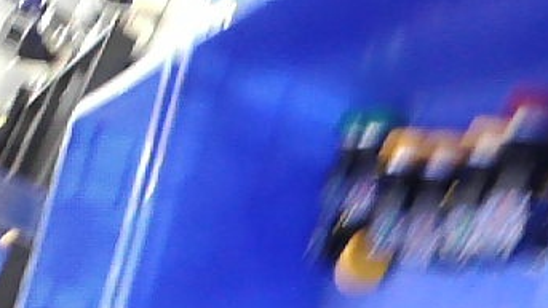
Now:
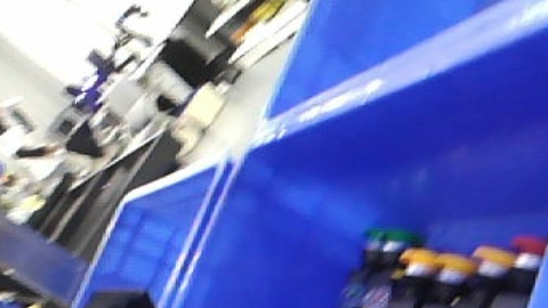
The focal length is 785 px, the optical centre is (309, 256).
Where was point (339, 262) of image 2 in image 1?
[315, 158]
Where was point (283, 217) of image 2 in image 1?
[246, 114]
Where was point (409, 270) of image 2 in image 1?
[394, 160]
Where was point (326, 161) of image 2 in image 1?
[284, 44]
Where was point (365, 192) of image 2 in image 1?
[334, 73]
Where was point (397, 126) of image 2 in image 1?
out of view
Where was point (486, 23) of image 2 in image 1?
out of view
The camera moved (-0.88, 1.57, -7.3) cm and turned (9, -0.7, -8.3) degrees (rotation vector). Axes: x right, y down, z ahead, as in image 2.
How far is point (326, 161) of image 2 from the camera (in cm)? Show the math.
Match in image 1: (284, 44)
Lens distortion: small
Without the rotation = (284, 44) rotated by (-9, 0.7, 8.3) degrees = (315, 171)
Parallax in x = 315 - 326 = -11 px
Pixels from centre = 315 - 309 = 6 px
Depth = (focal length * move right - pixels from centre * move ahead) / parallax = (785 * (-0.88) - 6 * (-7.3)) / (-11) = (-690.8 - (-43.8)) / (-11) = -647 / (-11) = 58.8 cm
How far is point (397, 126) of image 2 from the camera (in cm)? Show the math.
Match in image 1: out of view, so can't triangulate
Depth by eye ~ 49.2 cm
